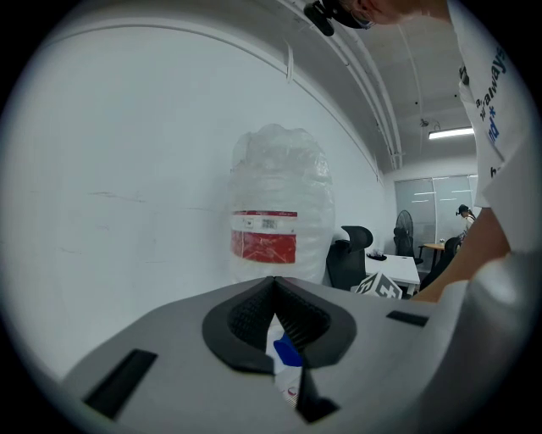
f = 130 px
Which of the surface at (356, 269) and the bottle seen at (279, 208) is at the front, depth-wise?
The bottle seen at (279, 208).

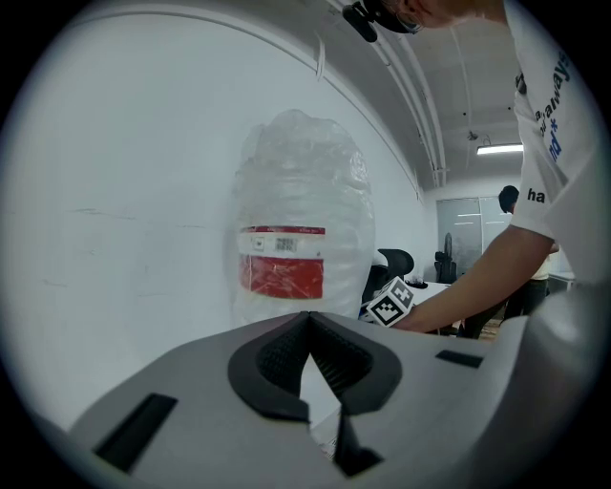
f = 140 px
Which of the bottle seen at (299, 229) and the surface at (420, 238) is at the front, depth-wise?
The bottle seen at (299, 229).

